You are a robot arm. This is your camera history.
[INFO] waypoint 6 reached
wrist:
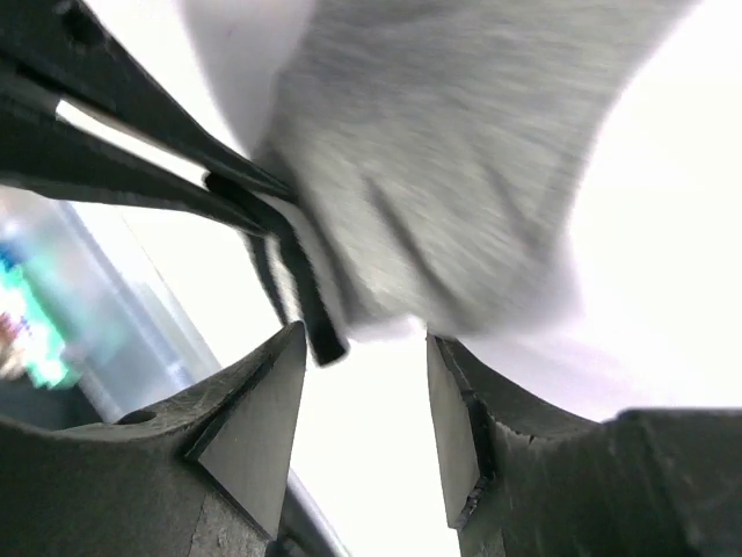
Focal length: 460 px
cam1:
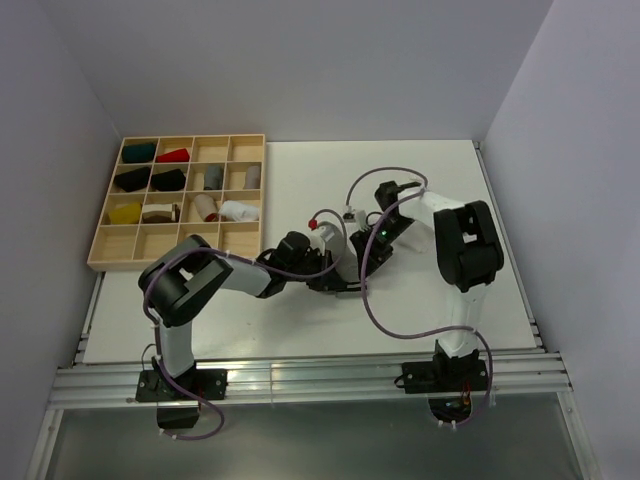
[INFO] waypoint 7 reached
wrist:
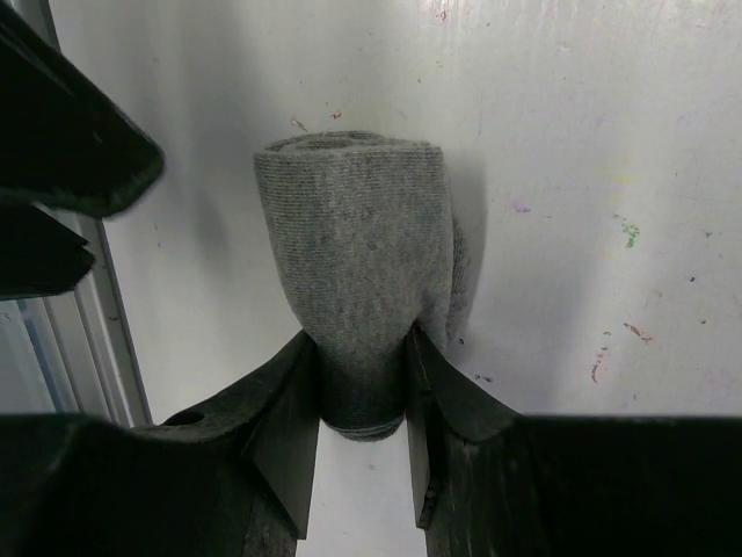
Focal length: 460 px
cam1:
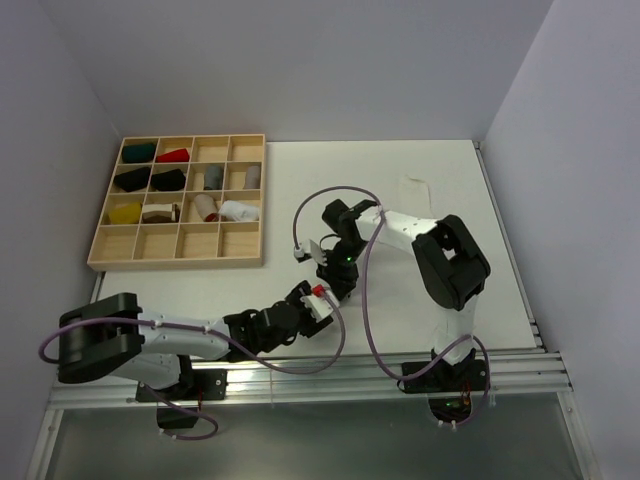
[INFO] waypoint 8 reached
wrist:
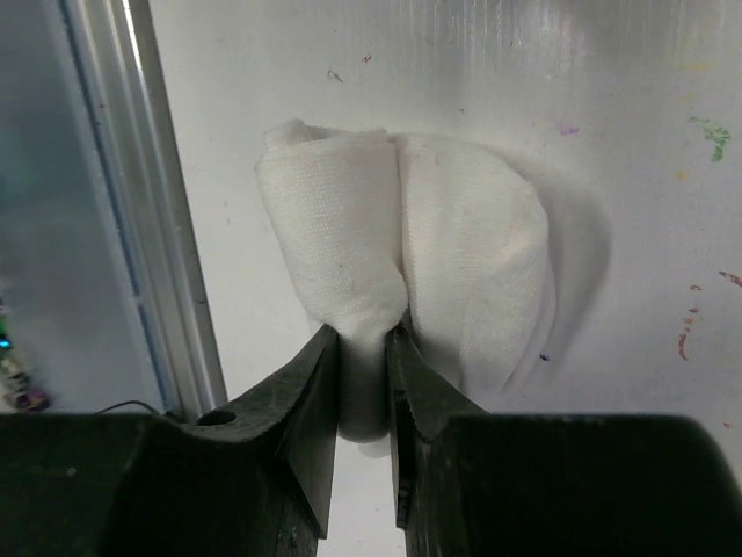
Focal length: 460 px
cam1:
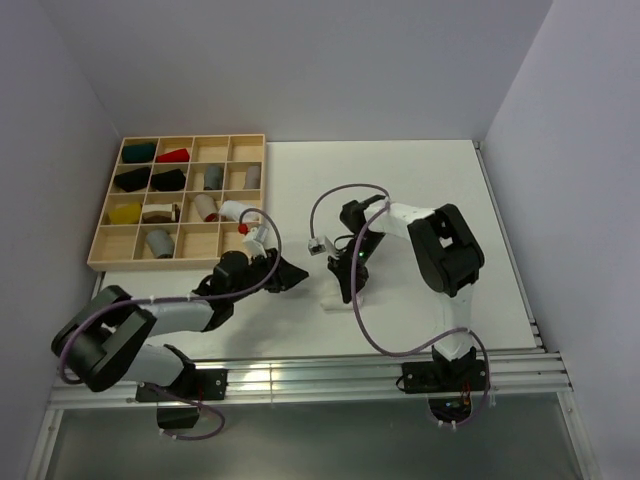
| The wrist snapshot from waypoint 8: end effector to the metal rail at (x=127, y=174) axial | 4.9in |
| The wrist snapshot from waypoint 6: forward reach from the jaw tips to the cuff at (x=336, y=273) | 1.0in |
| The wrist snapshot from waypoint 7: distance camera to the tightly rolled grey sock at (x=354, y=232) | 4.3in |
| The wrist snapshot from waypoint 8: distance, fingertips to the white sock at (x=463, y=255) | 1.9in |
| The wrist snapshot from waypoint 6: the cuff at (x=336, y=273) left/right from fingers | Left: 0.4in |
